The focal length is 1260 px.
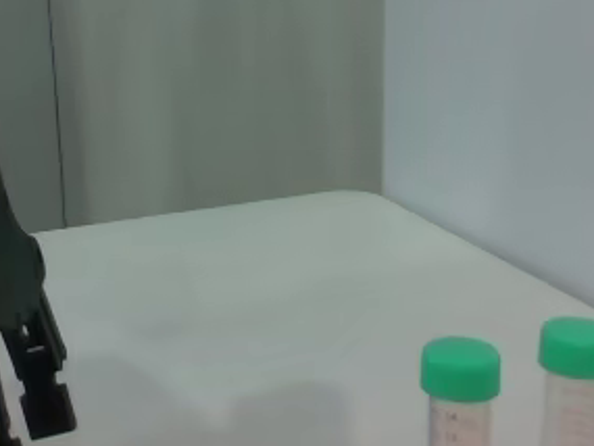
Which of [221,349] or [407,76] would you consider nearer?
[221,349]

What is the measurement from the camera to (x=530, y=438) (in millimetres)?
589

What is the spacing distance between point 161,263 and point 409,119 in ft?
0.714

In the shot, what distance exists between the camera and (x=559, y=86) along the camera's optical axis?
73.6 centimetres

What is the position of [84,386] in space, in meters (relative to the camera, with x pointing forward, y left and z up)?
(0.621, 0.105, -0.081)

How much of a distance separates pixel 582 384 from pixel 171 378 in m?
0.298

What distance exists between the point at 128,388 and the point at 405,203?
1.160ft

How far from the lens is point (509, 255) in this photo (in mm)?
810

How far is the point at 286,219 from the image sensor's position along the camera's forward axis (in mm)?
880

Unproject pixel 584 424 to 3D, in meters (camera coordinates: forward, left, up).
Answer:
(0.380, -0.083, -0.058)

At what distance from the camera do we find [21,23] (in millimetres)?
1907

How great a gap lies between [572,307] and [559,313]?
0.015m

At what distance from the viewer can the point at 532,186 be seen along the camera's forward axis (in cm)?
77.6

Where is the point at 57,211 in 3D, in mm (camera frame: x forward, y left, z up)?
(2036, 390, 18)

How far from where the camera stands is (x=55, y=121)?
1.984 metres

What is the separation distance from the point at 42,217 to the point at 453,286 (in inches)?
53.58

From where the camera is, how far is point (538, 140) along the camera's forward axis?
2.499 feet

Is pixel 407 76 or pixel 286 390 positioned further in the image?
pixel 407 76

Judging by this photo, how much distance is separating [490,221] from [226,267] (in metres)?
0.174

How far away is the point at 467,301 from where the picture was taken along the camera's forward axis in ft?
2.438
